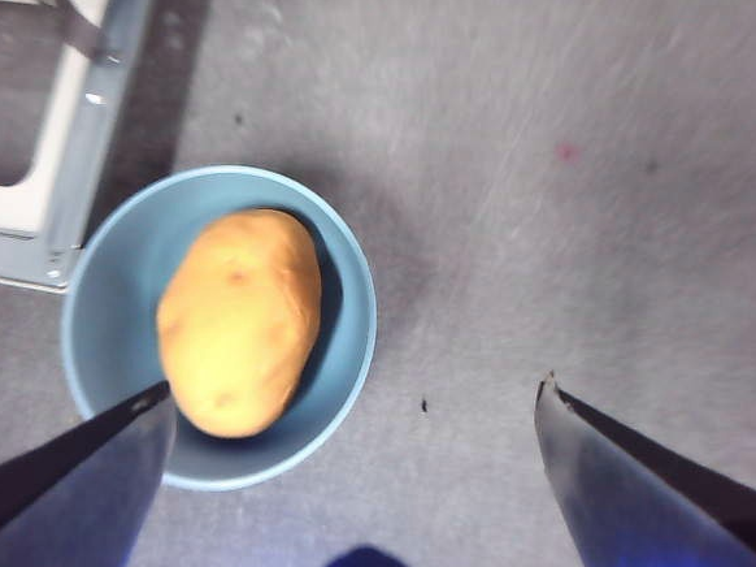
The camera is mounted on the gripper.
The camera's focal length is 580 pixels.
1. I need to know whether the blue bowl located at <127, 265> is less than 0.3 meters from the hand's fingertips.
yes
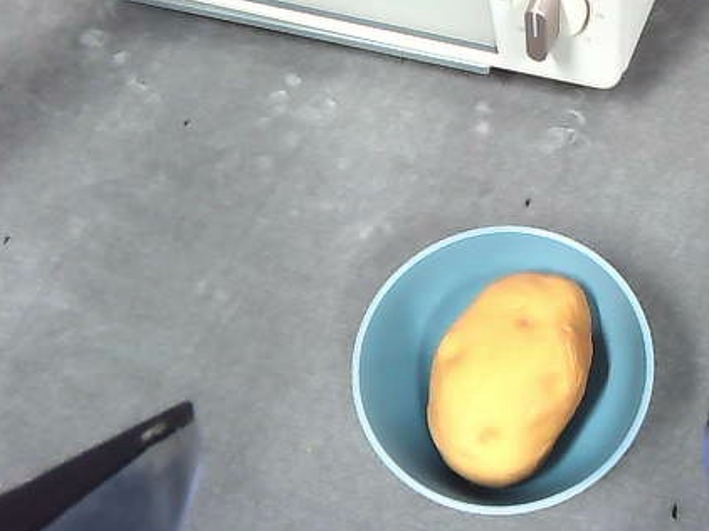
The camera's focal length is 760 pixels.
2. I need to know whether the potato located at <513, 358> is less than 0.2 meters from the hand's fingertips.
yes
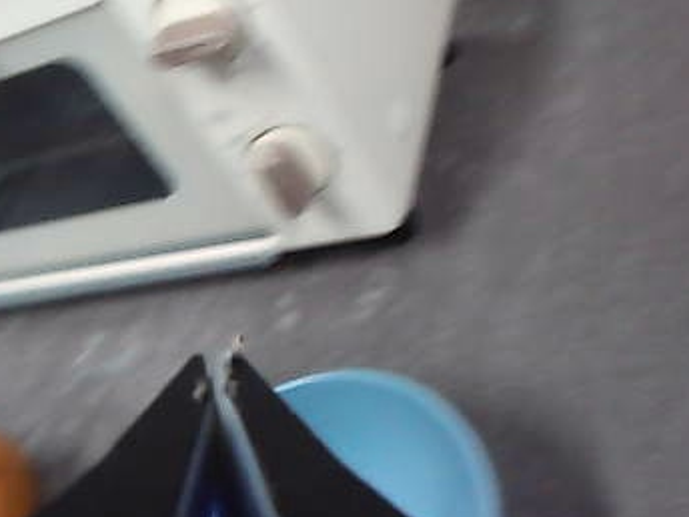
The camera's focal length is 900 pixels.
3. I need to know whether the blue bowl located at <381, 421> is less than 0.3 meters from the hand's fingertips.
yes
